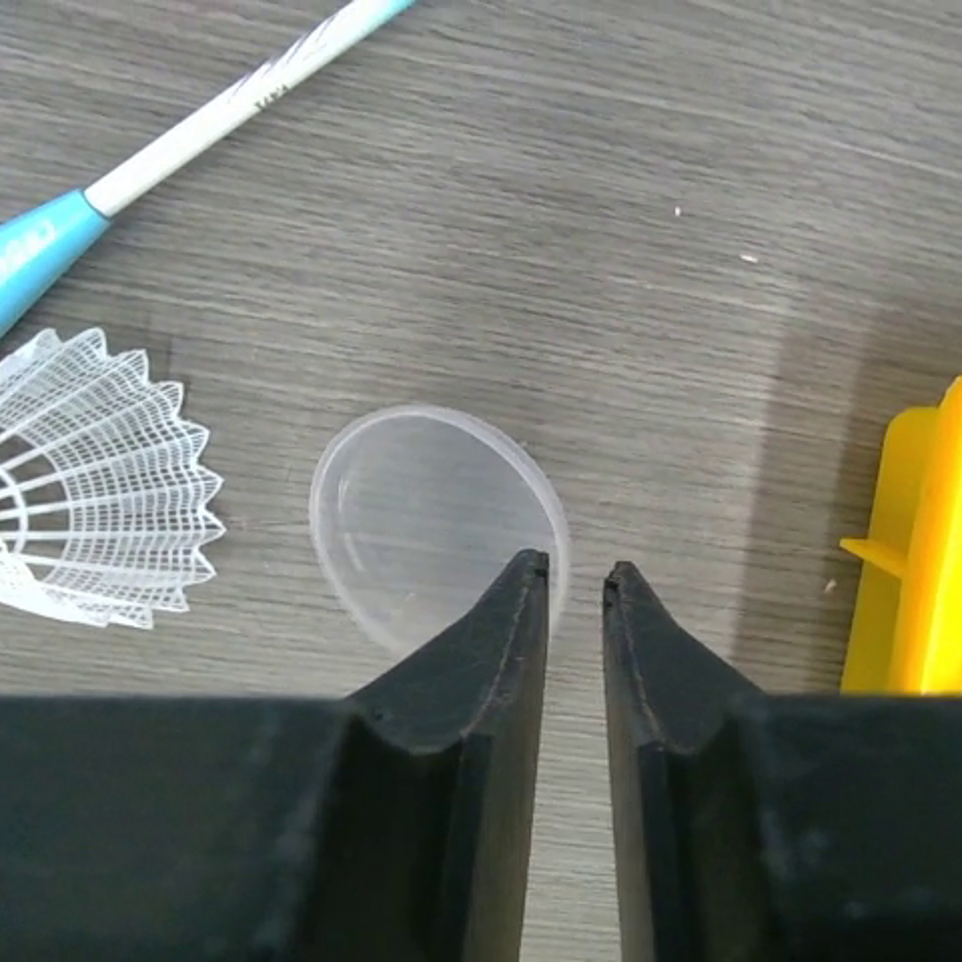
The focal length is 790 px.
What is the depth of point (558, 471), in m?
0.20
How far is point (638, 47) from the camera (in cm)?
19.1
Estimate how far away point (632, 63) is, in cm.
19.2
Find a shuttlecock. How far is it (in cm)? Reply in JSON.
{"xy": [77, 490], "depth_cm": 19.2}
